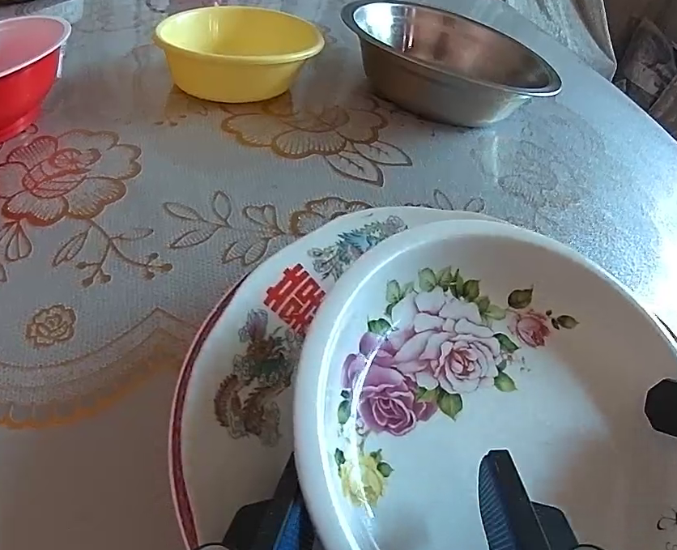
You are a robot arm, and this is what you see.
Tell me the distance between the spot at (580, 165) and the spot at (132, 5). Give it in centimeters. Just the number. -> 46.7
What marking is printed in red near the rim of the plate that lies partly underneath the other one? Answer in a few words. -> A red Chinese double-happiness character
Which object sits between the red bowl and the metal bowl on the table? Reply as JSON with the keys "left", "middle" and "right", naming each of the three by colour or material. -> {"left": "red bowl", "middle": "yellow bowl", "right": "metal bowl"}
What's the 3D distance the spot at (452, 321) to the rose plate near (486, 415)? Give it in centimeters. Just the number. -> 3.4
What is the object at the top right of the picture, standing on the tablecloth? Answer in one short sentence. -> It is a shiny stainless-steel bowl.
